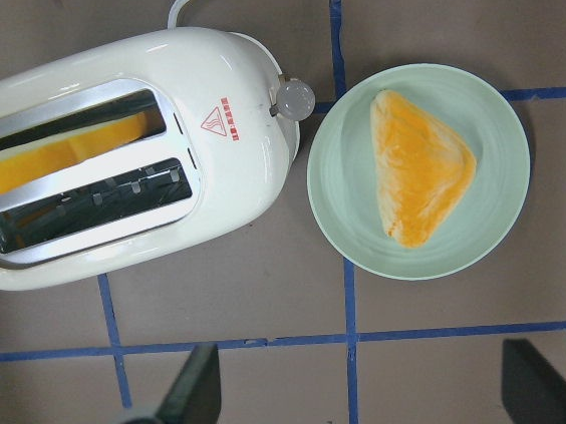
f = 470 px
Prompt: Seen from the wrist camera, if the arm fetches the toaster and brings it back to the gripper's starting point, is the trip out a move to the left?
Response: Yes

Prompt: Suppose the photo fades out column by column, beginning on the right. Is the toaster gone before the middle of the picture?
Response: No

